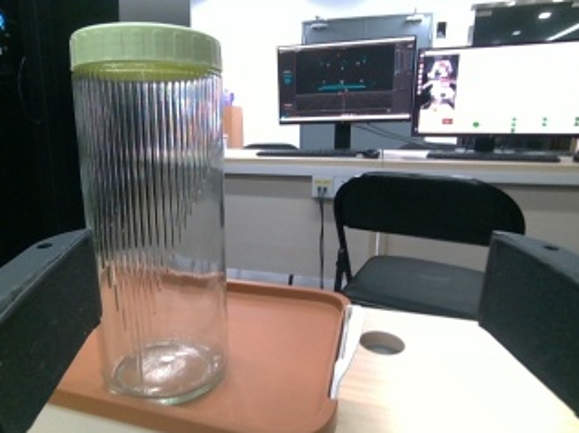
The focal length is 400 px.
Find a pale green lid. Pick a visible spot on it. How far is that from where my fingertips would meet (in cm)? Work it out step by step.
Where the fingertips would meet: pixel (282, 242), depth ≈ 11.2 cm
Pale green lid: pixel (114, 41), depth ≈ 17.5 cm
Forward = object depth - fingertip depth = 17.5 - 11.2 = 6.3 cm
Right of the fingertips ≈ -7.0 cm
Down from the fingertips ≈ -8.5 cm
Total distance = √(forward² + right² + down²) = √(6.3² + (-7.0)² + (-8.5)²) = 12.7 cm
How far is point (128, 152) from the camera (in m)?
0.187
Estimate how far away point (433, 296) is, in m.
1.038
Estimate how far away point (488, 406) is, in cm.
34.6
